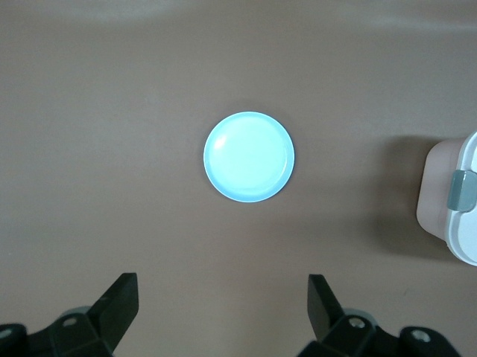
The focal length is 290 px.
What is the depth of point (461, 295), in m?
0.623
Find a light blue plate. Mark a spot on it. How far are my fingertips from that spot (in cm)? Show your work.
Where the fingertips would meet: pixel (222, 290), depth ~ 16.4 cm
Light blue plate: pixel (249, 152), depth ~ 60.3 cm
Ahead = object depth - fingertip depth = 60.3 - 16.4 = 43.9 cm
Right of the fingertips ~ 2.8 cm
Down from the fingertips ~ -12.2 cm
Total distance = sqrt(ahead**2 + right**2 + down**2) = sqrt(43.9**2 + 2.8**2 + (-12.2)**2) = 45.6 cm
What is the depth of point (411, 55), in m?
0.583
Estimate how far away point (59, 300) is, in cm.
64.6
